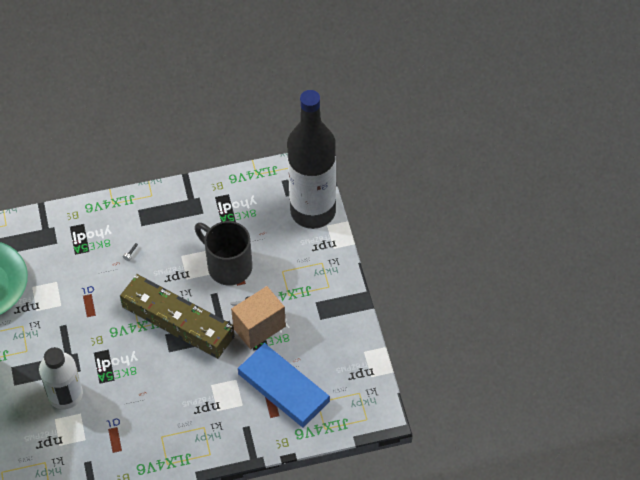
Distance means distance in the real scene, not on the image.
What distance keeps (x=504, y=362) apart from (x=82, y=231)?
3.899ft

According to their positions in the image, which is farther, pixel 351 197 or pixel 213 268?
pixel 351 197

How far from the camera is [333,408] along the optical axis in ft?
8.288

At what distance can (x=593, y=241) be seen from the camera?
146.41 inches

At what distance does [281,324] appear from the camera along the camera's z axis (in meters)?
2.589

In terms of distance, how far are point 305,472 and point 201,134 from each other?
2.987 ft

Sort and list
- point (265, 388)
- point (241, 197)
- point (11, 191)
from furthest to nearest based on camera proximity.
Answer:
1. point (11, 191)
2. point (241, 197)
3. point (265, 388)

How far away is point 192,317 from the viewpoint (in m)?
2.573

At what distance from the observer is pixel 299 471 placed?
3418 mm

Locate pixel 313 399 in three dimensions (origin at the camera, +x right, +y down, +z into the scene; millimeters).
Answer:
(-10, 243, 2511)

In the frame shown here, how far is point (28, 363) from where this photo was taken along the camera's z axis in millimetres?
2575

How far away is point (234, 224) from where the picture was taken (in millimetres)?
2623

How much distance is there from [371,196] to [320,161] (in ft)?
4.091

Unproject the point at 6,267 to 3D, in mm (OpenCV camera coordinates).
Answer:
(-508, 45, 2664)

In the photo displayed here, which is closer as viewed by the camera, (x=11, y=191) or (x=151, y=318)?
(x=151, y=318)

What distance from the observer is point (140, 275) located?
2.617 metres

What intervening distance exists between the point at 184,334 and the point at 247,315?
0.109m
